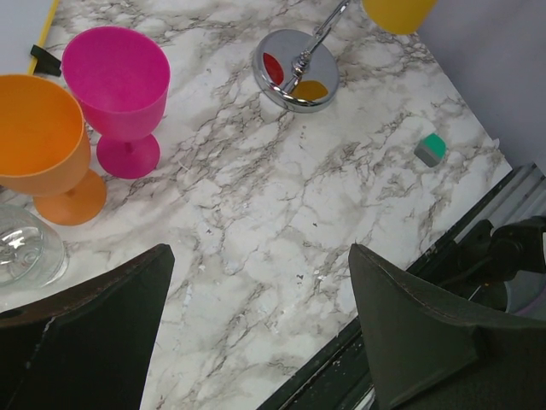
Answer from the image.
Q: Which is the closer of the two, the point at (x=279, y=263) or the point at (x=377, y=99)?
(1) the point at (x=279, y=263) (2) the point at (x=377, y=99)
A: (1) the point at (x=279, y=263)
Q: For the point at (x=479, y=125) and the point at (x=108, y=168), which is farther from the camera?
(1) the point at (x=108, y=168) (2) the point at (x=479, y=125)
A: (2) the point at (x=479, y=125)
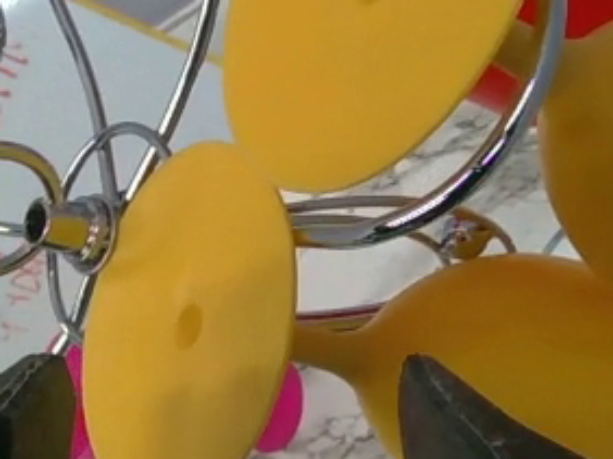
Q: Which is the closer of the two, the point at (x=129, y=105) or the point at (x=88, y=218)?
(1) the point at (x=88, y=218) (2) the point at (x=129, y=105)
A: (1) the point at (x=88, y=218)
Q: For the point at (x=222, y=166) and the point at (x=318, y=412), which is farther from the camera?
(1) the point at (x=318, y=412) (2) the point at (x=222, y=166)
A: (1) the point at (x=318, y=412)
